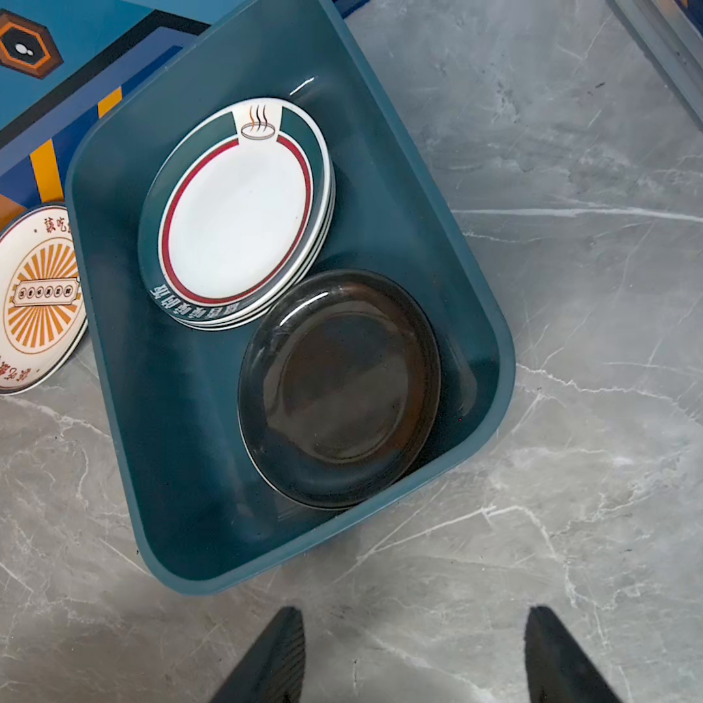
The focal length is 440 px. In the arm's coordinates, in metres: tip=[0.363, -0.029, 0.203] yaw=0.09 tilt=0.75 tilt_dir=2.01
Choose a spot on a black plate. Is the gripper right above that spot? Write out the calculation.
Black plate: at (338, 392)
Spot straight below the gripper: (502, 534)
Gap right in the image ≈ -0.106 m
Gap up in the image ≈ 0.089 m
Image right, in the arm's axes = (cos(yaw), sin(yaw)) = (cos(0.09), sin(0.09)) = (0.996, 0.090)
Image up, in the arm's axes = (-sin(yaw), cos(yaw)) = (-0.090, 0.996)
Move = gap right × image right + gap up × image up = -0.106 × (0.996, 0.090) + 0.089 × (-0.090, 0.996) = (-0.114, 0.079) m
Target = tip + move = (0.363, -0.029) + (-0.114, 0.079) = (0.249, 0.050) m
Length of the move = √((-0.114)² + 0.079²) = 0.139 m
Lined up (within 0.02 m)? 0.139 ≥ 0.02, so no
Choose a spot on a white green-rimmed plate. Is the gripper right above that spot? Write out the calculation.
White green-rimmed plate: at (242, 186)
Spot straight below the gripper: (502, 534)
Gap right in the image ≈ -0.196 m
Gap up in the image ≈ 0.257 m
Image right, in the arm's axes = (cos(yaw), sin(yaw)) = (cos(0.09), sin(0.09)) = (0.996, 0.090)
Image up, in the arm's axes = (-sin(yaw), cos(yaw)) = (-0.090, 0.996)
Move = gap right × image right + gap up × image up = -0.196 × (0.996, 0.090) + 0.257 × (-0.090, 0.996) = (-0.218, 0.238) m
Target = tip + move = (0.363, -0.029) + (-0.218, 0.238) = (0.145, 0.209) m
Length of the move = √((-0.218)² + 0.238²) = 0.323 m
Lined up (within 0.02 m)? 0.323 ≥ 0.02, so no
